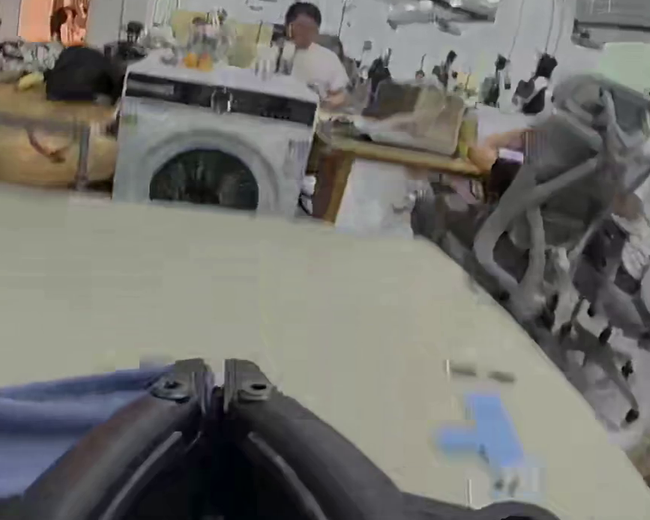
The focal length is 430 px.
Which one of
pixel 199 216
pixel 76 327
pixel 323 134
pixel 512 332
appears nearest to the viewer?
pixel 76 327

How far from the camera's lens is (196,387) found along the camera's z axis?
0.096 metres

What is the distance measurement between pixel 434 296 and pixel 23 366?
0.739 meters

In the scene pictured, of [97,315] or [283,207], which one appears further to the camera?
[283,207]

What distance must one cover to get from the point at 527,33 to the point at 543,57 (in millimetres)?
2295

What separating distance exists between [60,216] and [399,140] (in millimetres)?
1014

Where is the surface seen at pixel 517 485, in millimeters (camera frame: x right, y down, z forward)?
(233, 262, 433)

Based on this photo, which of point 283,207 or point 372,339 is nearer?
point 372,339

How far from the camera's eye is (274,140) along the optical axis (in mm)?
1219

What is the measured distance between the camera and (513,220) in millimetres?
1251

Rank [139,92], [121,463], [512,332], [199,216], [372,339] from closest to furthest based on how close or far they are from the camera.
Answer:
1. [121,463]
2. [372,339]
3. [512,332]
4. [199,216]
5. [139,92]

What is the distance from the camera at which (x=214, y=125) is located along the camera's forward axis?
1.152 m

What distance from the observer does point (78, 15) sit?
176.76 inches

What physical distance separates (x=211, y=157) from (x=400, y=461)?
103.2 centimetres

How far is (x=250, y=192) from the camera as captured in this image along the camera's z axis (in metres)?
1.325

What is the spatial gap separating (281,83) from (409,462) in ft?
3.713

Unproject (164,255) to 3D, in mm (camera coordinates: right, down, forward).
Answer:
(-288, -3, 736)

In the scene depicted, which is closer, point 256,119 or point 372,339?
point 372,339

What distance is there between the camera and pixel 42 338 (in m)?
0.457

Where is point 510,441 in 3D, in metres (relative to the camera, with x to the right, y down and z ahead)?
(0.263, 0.251, 0.535)

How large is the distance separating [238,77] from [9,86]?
72.5 centimetres

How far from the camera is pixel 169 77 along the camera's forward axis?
1.065 meters

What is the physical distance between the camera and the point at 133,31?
202.3 cm
